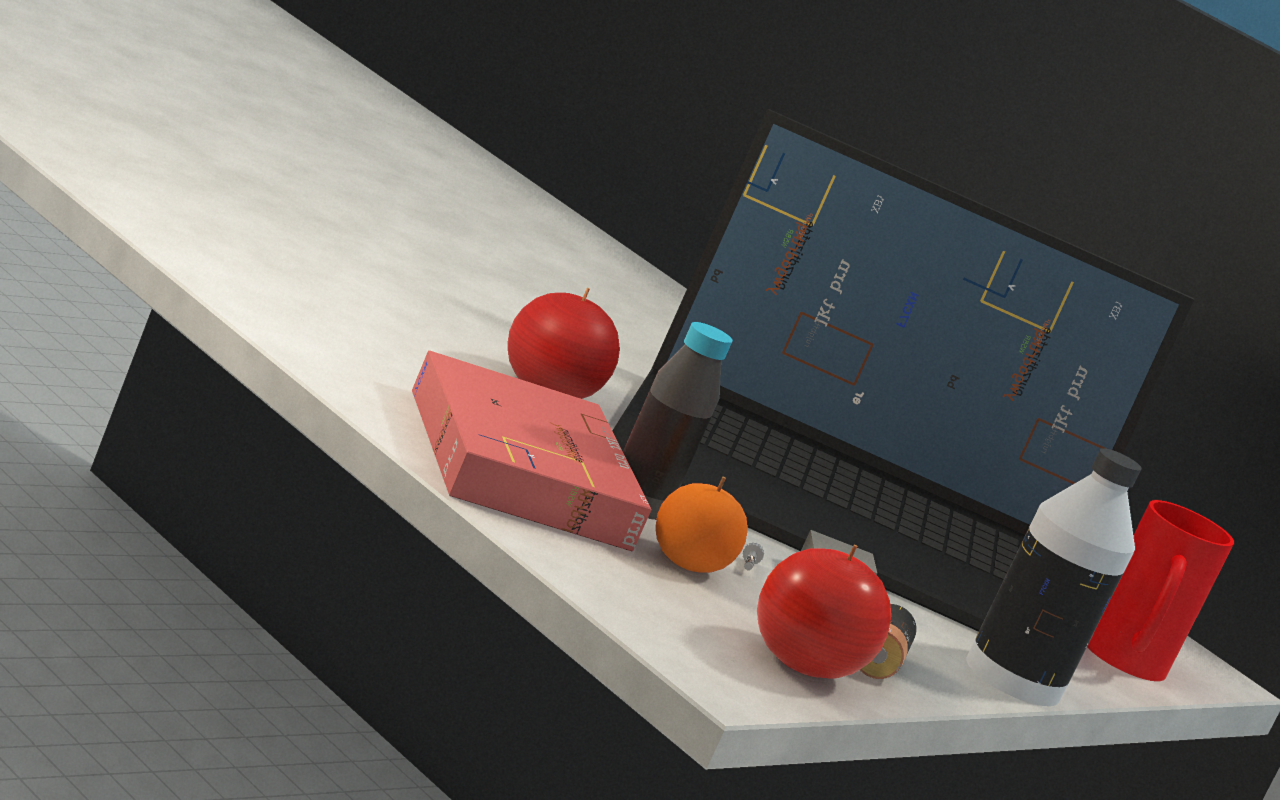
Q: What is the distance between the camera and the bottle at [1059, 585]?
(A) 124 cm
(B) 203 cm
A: B
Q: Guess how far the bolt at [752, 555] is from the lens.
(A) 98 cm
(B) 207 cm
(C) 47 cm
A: B
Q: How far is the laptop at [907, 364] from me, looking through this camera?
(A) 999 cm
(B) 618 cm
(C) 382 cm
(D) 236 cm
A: D
